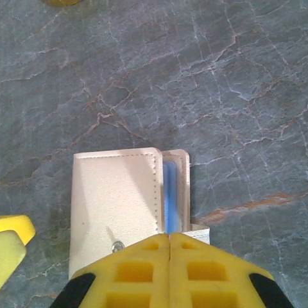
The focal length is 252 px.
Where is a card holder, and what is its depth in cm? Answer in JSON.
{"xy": [114, 205], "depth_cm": 13.1}
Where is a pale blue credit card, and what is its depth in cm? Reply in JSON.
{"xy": [170, 189], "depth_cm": 13.0}
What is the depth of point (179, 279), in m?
0.061
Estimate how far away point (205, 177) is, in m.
0.142
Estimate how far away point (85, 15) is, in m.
0.208
